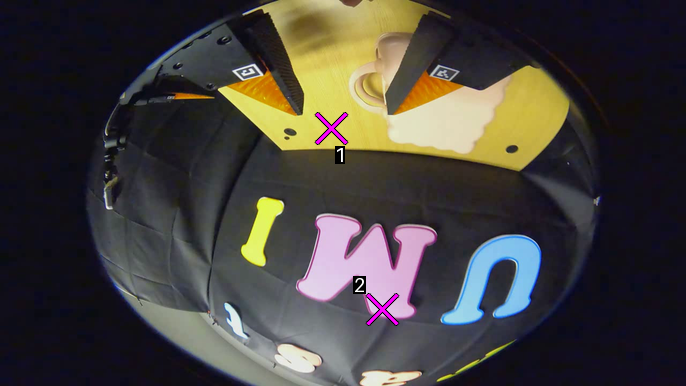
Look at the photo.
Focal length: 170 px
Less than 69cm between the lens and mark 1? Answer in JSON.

{"answer": true}

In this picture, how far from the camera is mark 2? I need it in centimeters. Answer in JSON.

{"answer_cm": 33.1}

